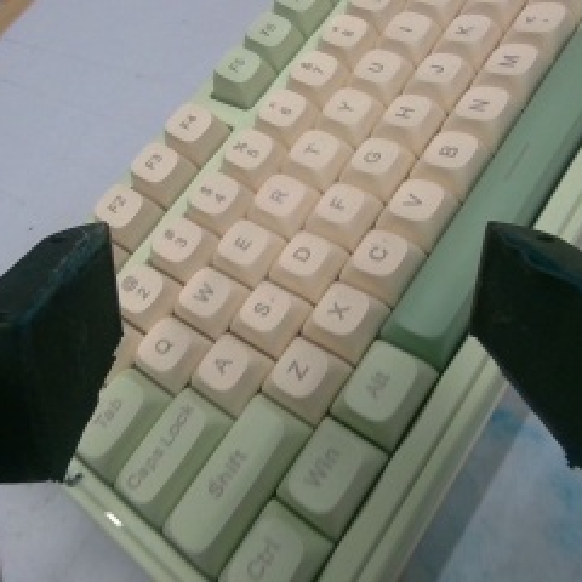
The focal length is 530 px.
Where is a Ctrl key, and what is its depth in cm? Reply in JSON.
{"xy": [282, 554], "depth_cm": 11.4}
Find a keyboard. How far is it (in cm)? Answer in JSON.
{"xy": [396, 122], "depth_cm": 16.0}
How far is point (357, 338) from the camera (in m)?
0.13
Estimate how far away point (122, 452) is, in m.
0.14
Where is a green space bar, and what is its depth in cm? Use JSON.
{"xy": [425, 328], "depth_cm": 12.8}
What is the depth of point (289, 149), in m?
0.17
